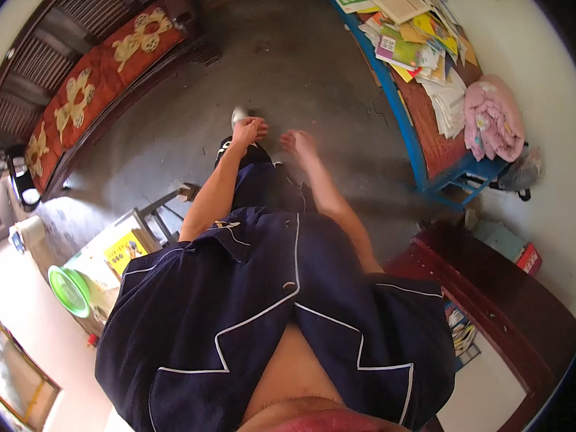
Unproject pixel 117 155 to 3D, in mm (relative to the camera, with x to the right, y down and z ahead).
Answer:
(-1118, -402, 1091)

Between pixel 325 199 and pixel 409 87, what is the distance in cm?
83.3

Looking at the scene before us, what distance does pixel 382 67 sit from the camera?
78.2 cm

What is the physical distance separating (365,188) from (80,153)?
203.4 centimetres

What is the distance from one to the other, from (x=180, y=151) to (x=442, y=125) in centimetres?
150.3

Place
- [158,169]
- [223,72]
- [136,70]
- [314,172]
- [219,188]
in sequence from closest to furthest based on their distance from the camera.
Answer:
[219,188] < [314,172] < [136,70] < [223,72] < [158,169]

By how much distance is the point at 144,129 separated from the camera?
1.083 metres

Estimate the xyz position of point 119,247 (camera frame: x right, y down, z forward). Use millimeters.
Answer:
(-699, 137, 721)

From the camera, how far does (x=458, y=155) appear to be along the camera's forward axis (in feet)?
3.087

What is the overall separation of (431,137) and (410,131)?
143mm

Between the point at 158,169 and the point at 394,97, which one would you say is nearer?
the point at 394,97

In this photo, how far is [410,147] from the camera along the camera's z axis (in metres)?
0.925

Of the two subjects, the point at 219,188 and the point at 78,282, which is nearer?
the point at 219,188

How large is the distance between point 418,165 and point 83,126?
1.829 metres

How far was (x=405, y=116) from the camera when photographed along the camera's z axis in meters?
0.861

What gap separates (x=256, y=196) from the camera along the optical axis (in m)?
0.475

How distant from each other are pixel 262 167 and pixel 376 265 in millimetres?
376

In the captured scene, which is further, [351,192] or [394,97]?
[351,192]

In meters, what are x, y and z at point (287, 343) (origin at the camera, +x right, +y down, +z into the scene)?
(0.001, 0.123, 0.188)

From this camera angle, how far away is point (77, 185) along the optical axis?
1.092 m

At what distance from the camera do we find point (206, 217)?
0.370m

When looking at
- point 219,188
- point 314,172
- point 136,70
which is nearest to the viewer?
point 219,188

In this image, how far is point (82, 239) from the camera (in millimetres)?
1252
